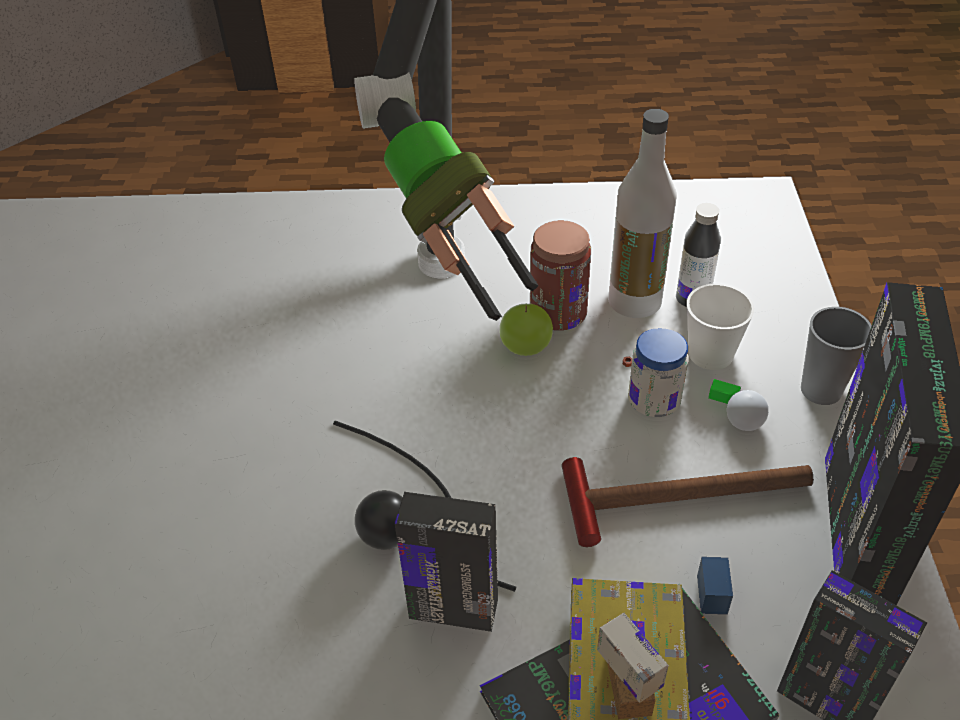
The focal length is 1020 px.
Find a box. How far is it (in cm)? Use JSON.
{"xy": [896, 442], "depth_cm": 93.5}
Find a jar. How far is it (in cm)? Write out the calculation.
Location: (561, 272)
Opposite edges: (561, 220), (561, 330)
Size in pixels = 330 − 220 = 110 px
Real size ≈ 15.0 cm
Distance from the camera = focal length × real size ÷ size in pixels = 1020 × 15.0 ÷ 110 = 139.1 cm
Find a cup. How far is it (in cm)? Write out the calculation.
Location: (830, 360)
Opposite edges: (813, 402), (846, 308)
Size in pixels = √((846 − 813)² + (402 − 308)²) = 100 px
Real size ≈ 12.6 cm
Distance from the camera = focal length × real size ÷ size in pixels = 1020 × 12.6 ÷ 100 = 128.5 cm
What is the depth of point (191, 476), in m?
1.24
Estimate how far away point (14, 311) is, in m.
1.46
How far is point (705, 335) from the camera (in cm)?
129.1
